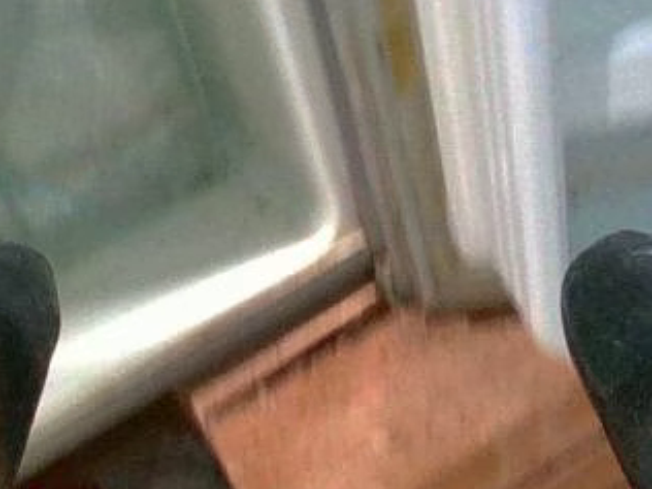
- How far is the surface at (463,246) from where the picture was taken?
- 36.7 cm
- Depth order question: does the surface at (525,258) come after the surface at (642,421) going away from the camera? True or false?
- true
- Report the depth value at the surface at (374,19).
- 30.3 cm
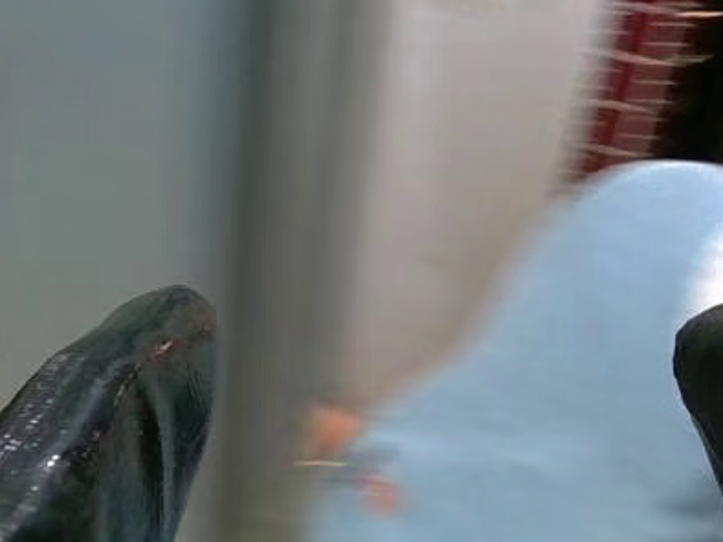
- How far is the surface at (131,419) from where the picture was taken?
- 7.3 cm
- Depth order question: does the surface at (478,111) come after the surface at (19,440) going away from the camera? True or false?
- true
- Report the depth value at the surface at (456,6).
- 85.9 cm
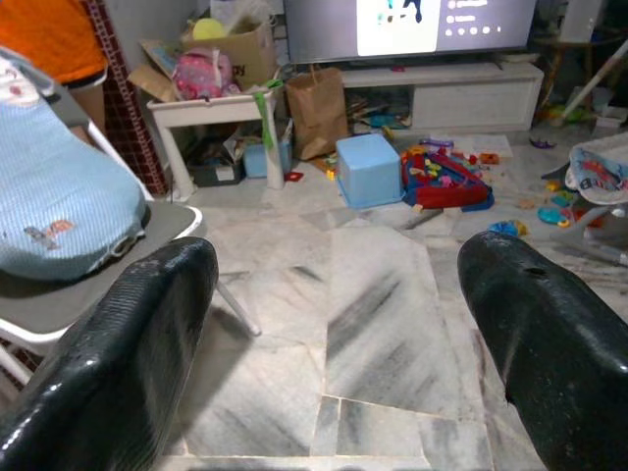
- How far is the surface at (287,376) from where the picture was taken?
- 97.4 cm
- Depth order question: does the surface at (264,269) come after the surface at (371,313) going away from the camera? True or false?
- true
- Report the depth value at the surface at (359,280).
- 121.7 cm
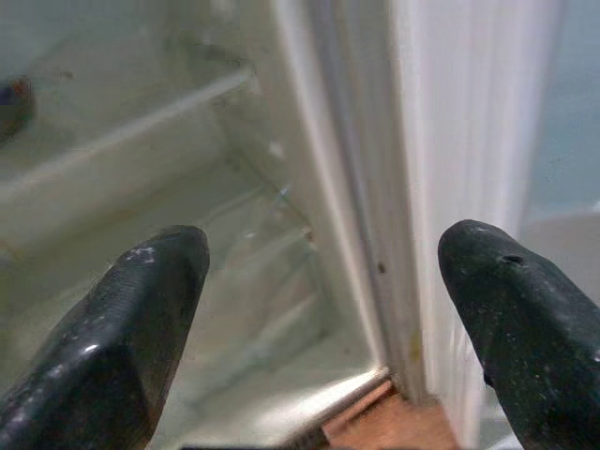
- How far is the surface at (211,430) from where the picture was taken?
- 51.0 cm
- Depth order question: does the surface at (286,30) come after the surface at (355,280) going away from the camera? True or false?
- false
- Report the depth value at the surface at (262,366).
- 54.4 cm
